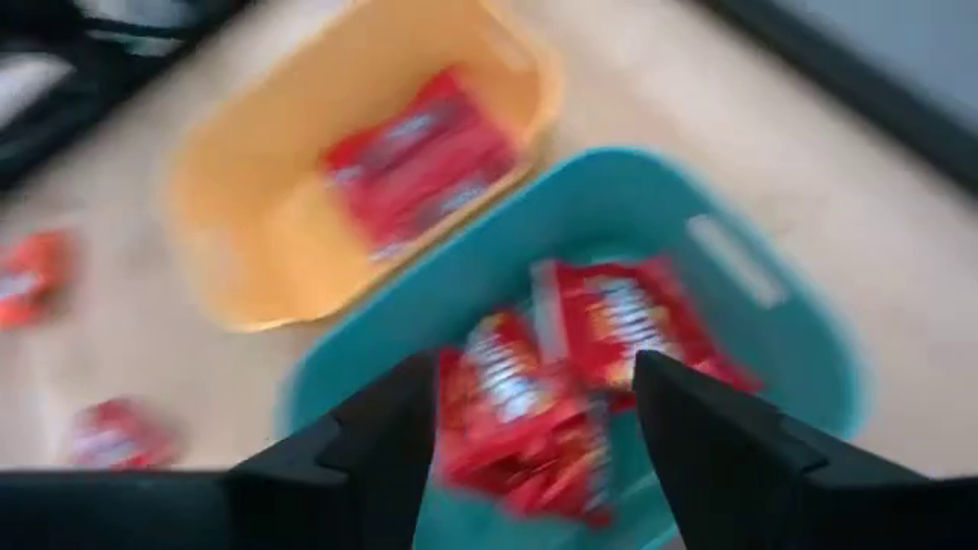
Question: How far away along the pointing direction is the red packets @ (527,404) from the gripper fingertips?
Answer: Something like 8.4 centimeters.

